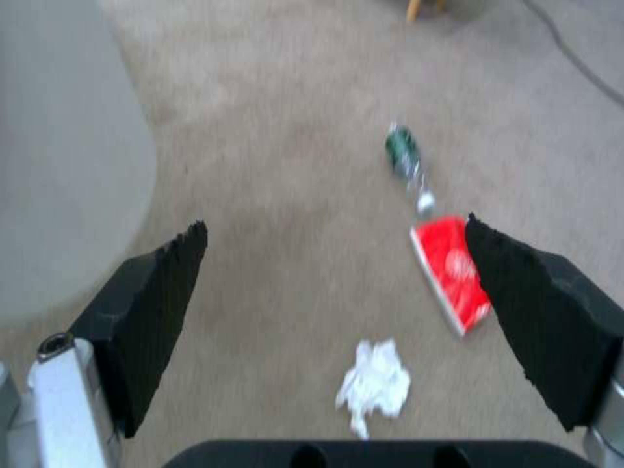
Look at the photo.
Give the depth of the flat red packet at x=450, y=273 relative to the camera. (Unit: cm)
53.5cm
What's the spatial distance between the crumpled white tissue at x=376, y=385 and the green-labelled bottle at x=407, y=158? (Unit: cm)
35.8cm
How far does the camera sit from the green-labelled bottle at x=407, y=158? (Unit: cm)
64.9cm
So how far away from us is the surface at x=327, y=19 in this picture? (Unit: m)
1.071m
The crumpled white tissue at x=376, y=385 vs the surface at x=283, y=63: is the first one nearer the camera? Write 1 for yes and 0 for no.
1
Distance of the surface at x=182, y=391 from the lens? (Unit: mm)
432mm
